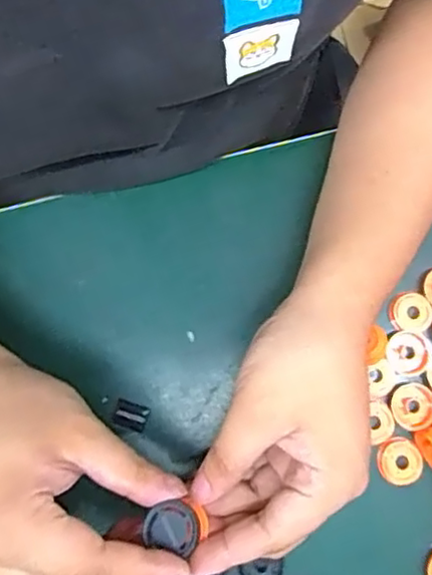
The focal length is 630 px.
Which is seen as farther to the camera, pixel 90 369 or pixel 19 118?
pixel 90 369

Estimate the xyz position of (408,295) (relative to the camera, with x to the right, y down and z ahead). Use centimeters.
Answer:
(11.5, 0.4, 37.3)

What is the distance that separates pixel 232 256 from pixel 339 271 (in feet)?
0.353

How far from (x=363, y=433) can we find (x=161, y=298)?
15.6 centimetres

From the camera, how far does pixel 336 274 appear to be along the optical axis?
30.7 centimetres

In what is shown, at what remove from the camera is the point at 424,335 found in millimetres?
371

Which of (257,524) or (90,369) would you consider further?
(90,369)

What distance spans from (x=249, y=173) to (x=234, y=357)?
11.9cm

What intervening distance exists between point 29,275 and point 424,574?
0.283 meters

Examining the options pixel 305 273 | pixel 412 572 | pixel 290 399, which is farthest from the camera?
pixel 412 572

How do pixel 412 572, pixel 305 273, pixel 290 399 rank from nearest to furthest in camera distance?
pixel 290 399
pixel 305 273
pixel 412 572

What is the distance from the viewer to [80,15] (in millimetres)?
242

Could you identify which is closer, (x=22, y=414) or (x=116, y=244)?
(x=22, y=414)

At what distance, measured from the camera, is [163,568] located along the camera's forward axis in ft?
0.929

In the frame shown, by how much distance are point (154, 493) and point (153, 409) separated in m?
0.082

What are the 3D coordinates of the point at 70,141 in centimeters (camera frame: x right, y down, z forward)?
(-7.4, -7.5, 31.7)

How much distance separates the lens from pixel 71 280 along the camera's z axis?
0.391m

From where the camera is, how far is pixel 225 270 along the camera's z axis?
40.1cm

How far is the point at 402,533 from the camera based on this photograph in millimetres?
375

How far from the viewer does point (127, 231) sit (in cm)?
39.8

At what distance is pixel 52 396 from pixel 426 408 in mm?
206

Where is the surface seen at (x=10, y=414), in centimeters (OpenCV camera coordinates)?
(-9.0, 5.5, 29.1)

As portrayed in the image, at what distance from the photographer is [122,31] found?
25.4 centimetres
